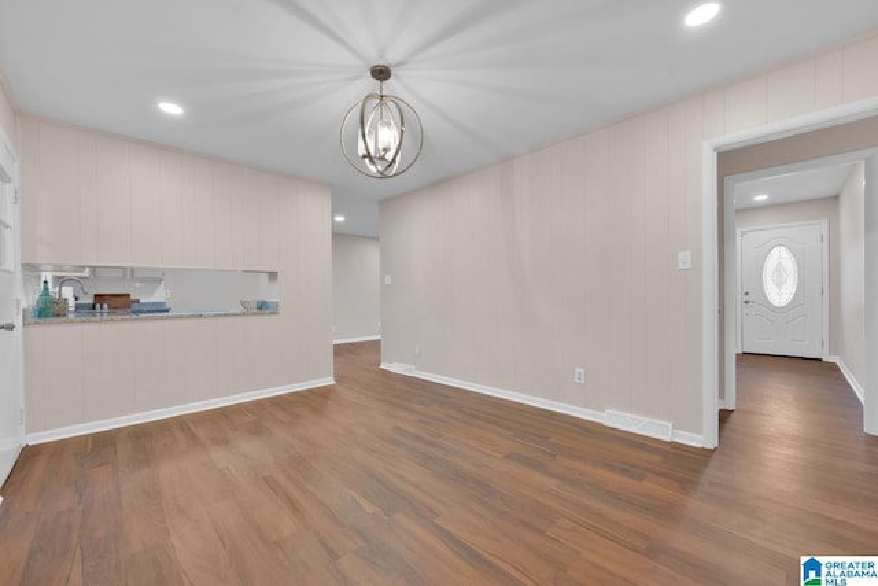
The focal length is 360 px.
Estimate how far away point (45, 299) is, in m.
2.883
